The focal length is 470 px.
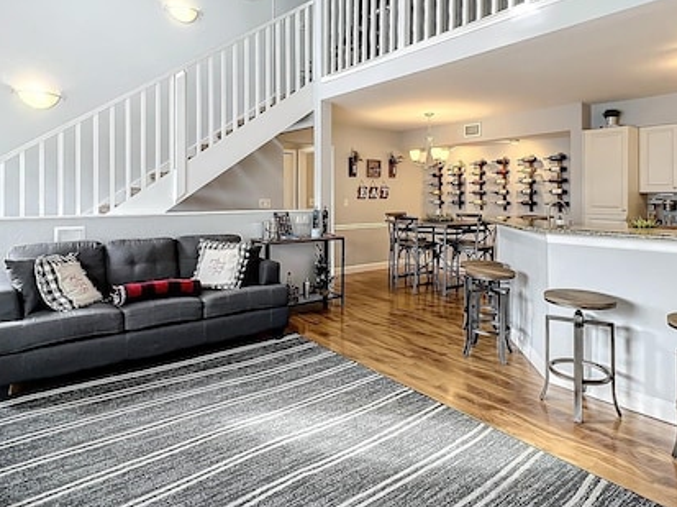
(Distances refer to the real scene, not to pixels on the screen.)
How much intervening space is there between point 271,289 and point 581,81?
3.70 m

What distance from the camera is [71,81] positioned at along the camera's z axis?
17.4 feet

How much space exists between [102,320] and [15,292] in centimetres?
62

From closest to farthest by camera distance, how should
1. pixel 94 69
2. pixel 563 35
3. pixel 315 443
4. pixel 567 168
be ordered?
1. pixel 315 443
2. pixel 563 35
3. pixel 94 69
4. pixel 567 168

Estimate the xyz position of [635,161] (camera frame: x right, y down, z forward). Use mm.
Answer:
(3461, -1103, 5561)

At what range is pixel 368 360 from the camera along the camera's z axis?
3.88 m

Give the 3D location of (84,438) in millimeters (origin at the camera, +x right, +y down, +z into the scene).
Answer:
(-1375, 981, 2636)

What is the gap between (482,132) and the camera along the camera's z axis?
7.00 metres

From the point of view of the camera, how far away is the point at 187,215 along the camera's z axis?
4.74m

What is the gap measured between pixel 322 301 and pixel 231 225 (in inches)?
55.0

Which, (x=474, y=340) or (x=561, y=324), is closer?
(x=561, y=324)

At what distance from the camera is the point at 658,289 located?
115 inches

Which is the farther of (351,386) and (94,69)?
(94,69)

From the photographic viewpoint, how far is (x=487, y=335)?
4.08 meters

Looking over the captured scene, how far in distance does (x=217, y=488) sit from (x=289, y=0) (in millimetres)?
6848

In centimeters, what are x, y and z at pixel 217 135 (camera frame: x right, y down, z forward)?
(-153, -151, 579)

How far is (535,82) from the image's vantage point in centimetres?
475

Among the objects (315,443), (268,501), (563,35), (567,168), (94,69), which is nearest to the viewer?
(268,501)

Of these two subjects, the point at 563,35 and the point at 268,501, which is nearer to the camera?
the point at 268,501

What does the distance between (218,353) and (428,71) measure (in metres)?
3.11

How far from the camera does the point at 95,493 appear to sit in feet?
7.15

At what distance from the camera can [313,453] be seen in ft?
8.28

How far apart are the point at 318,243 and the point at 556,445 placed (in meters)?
3.48
